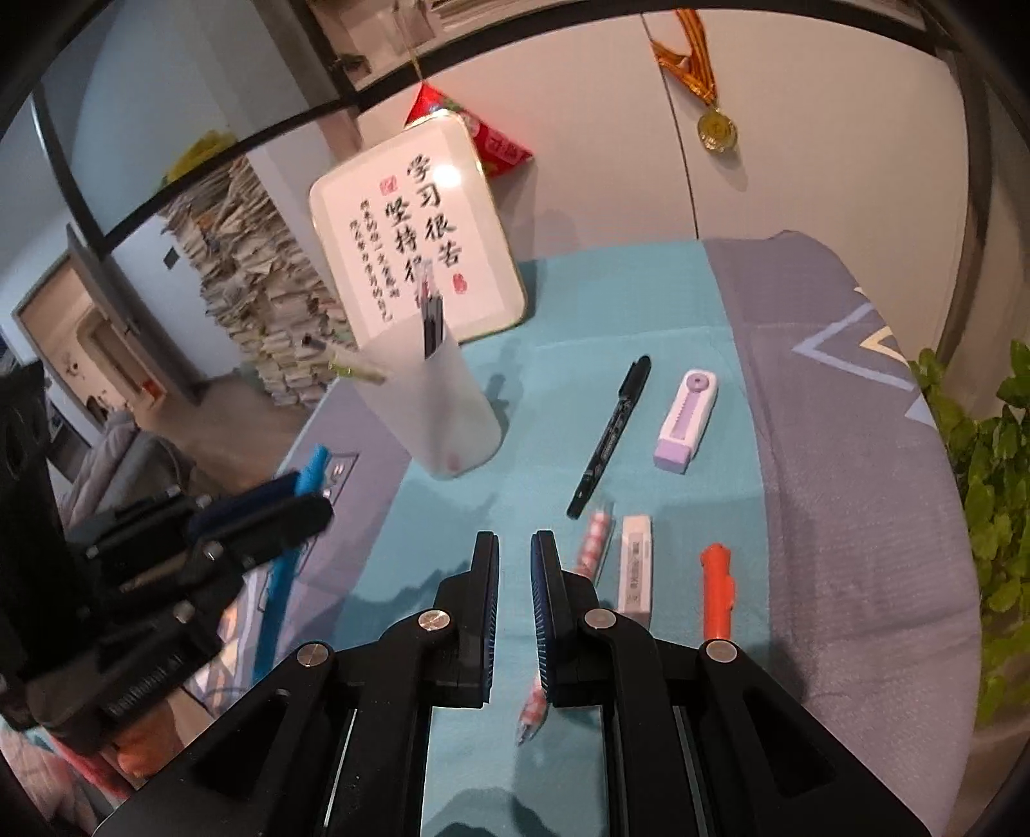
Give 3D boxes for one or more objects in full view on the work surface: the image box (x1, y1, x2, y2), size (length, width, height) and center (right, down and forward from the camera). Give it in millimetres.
1. purple white eraser: [653, 370, 718, 474], [76, 24, 16], [109, 0, 233] mm

